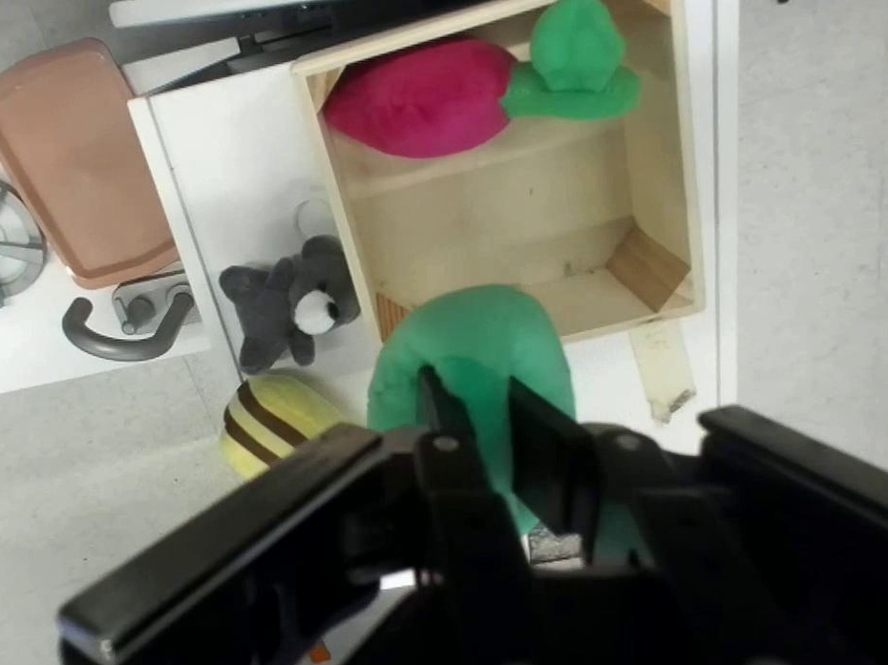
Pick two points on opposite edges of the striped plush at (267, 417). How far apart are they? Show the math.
True span ≈ 5.0 cm
Edges: (221, 445), (314, 391)
Span in the image = √((314 - 221)² + (445 - 391)²) = 108 px
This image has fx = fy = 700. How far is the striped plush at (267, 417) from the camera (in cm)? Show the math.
Distance = focal length · true span / span in the image = 700 · 5.0 / 108 = 32.4 cm
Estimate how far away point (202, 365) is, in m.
1.297
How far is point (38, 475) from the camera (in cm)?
141.9
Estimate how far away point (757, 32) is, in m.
1.054
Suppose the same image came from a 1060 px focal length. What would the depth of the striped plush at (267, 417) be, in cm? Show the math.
Distance = focal length · true span / span in the image = 1060 · 5.0 / 108 = 49.1 cm
